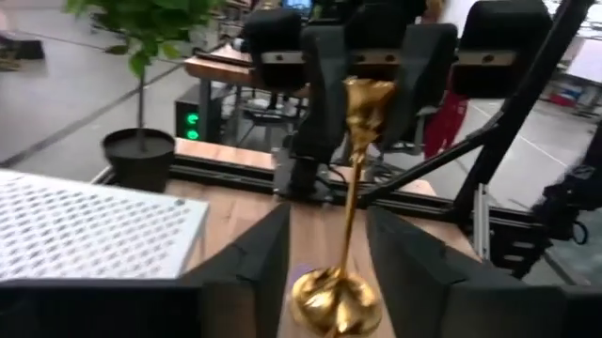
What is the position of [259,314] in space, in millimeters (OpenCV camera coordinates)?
(-9, 31, 65)

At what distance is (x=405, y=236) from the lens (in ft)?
0.261

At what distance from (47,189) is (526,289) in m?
0.443

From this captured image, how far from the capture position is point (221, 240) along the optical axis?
22.48 inches

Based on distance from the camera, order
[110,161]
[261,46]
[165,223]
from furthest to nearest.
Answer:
[110,161], [165,223], [261,46]

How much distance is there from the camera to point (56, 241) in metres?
0.284

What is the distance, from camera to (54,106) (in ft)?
8.794

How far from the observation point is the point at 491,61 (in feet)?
0.636

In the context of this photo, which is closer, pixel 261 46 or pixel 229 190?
pixel 261 46

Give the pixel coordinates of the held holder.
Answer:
[350, 198]

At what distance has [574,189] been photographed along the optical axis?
0.769m

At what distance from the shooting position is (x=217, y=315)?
4.4cm

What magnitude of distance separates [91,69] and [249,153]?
3911mm

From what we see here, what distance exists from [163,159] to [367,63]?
1.453 feet

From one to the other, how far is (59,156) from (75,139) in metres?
0.262

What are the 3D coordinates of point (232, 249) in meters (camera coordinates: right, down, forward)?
(-0.017, 0.019, 0.073)

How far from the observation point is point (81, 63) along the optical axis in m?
3.811

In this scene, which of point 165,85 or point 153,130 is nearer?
point 153,130
